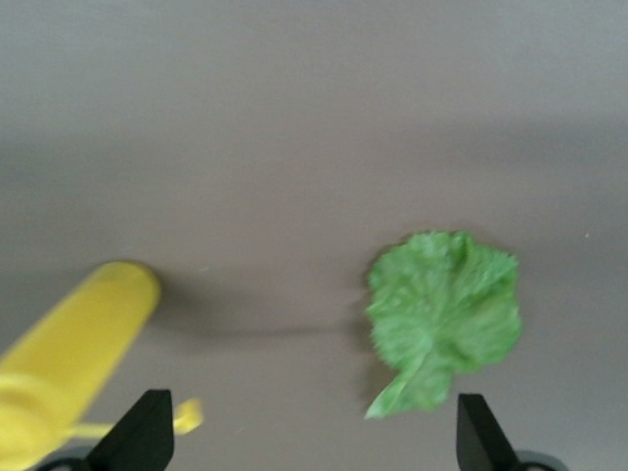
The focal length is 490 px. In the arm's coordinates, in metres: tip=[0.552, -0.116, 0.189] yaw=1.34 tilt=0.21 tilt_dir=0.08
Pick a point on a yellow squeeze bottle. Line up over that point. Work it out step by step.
Yellow squeeze bottle: at (19, 412)
Going straight down, the gripper lands at: (315, 228)
Error right in the image ≈ -0.128 m
Error up in the image ≈ -0.031 m
Image right, in the arm's axes = (cos(yaw), sin(yaw)) = (cos(1.34), sin(1.34)) = (0.229, 0.973)
Image up, in the arm's axes = (-sin(yaw), cos(yaw)) = (-0.973, 0.229)
Move = error right × image right + error up × image up = -0.128 × (0.229, 0.973) + (-0.031) × (-0.973, 0.229) = (0.001, -0.132) m
Goal = tip + move = (0.552, -0.116) + (0.001, -0.132) = (0.553, -0.248) m
Distance to move = √(0.001² + (-0.132)²) = 0.132 m
Lined up already (within 0.02 m)? 0.132 ≥ 0.02, so no
